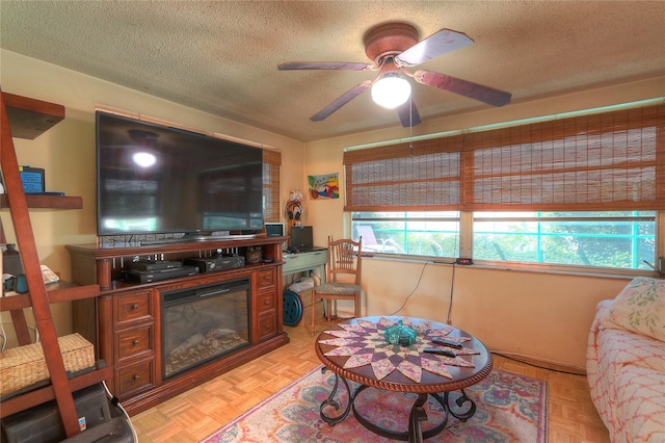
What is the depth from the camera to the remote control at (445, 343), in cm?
193.6
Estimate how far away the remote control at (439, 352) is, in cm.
181.4
